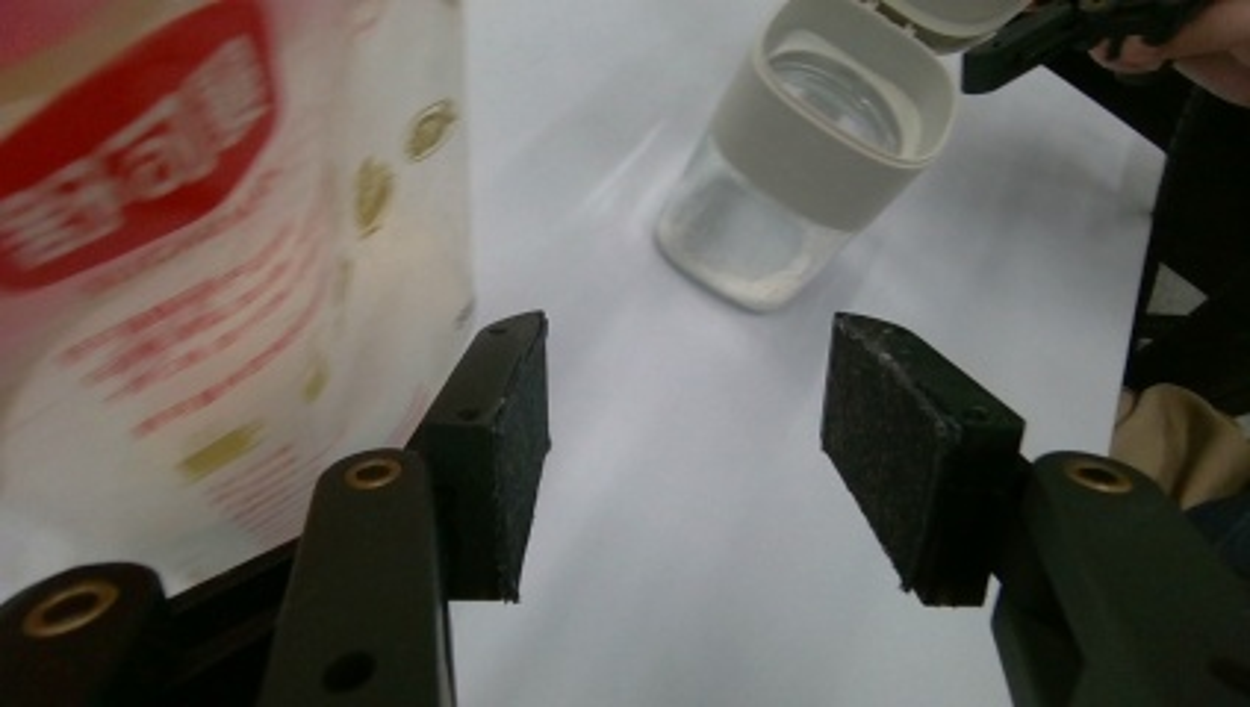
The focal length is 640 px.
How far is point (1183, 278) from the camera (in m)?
1.286
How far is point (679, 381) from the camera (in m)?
0.267
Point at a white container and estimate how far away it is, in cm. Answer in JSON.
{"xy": [788, 213], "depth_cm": 23.1}
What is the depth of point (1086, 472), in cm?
7.0
